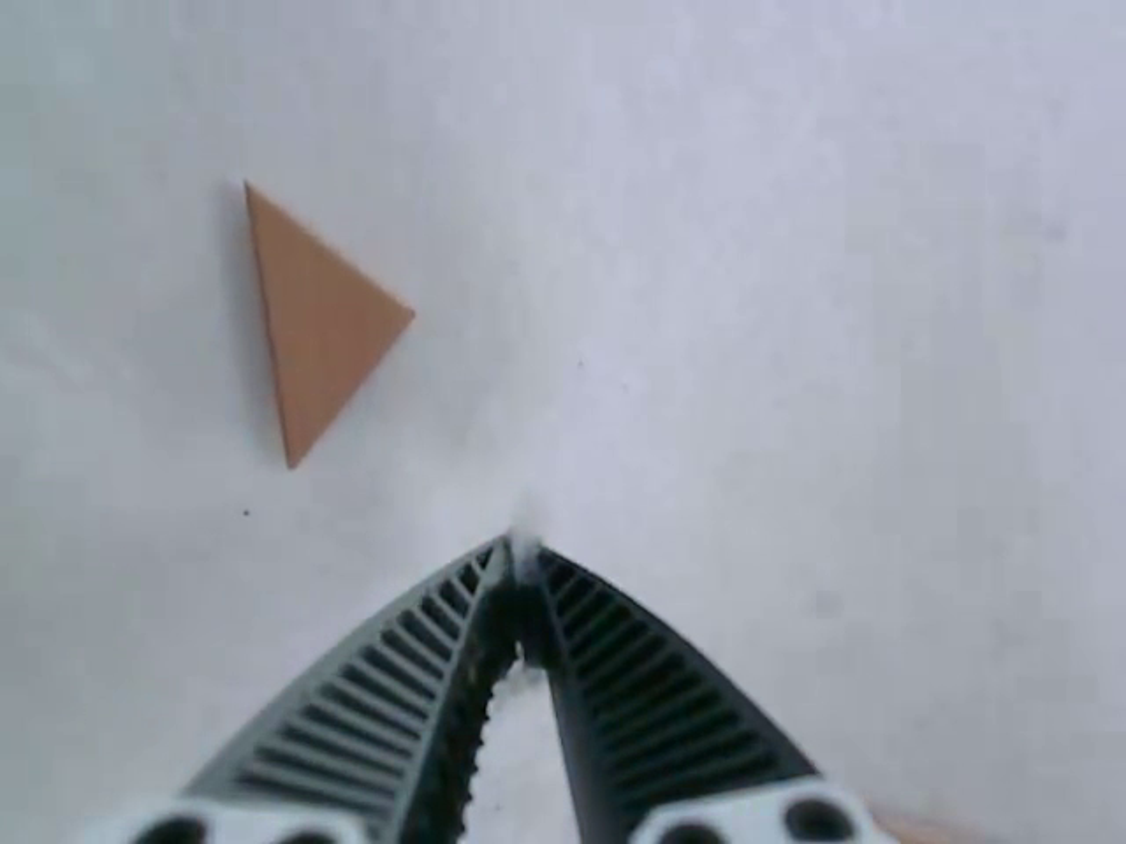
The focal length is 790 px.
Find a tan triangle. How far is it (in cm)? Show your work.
Pixel: (335, 324)
Opposite edges: (268, 326), (403, 305)
Apparent size = √((403 − 268)² + (326 − 305)²) = 137 px
Physical size ≈ 2.2 cm
Distance = focal length × physical size / apparent size = 790 × 2.2 / 137 = 12.7 cm
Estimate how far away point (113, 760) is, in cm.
14.1
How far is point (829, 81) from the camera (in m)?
0.149
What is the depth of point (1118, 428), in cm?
16.2
